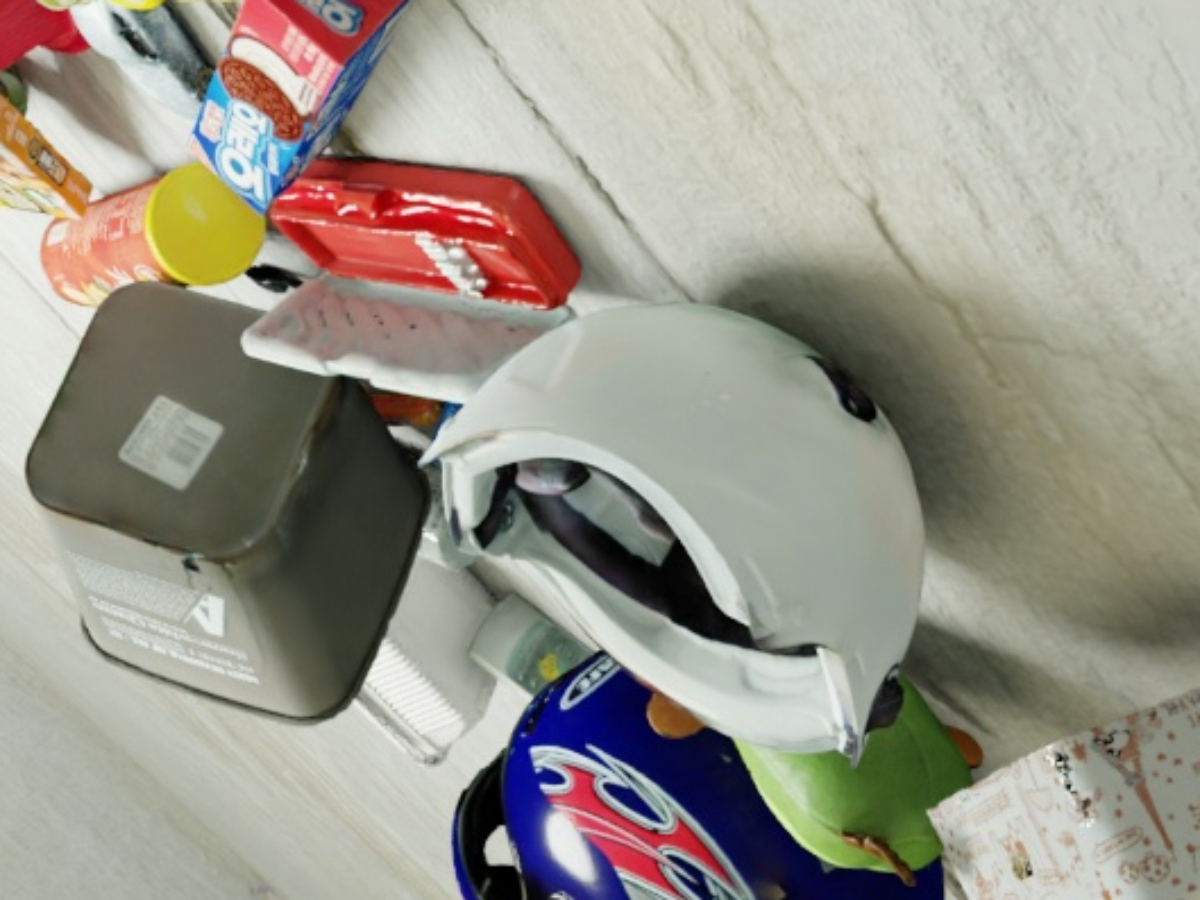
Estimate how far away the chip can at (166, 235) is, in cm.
127.2
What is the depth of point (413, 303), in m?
1.008
